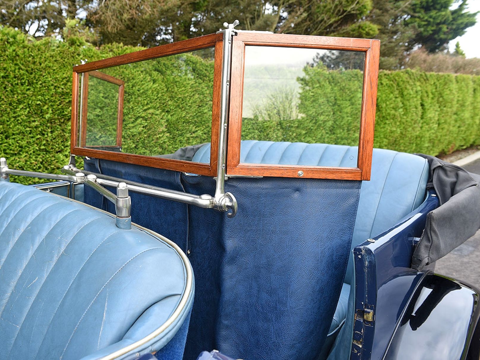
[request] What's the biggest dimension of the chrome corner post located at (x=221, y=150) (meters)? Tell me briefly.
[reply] Maybe 0.56 m.
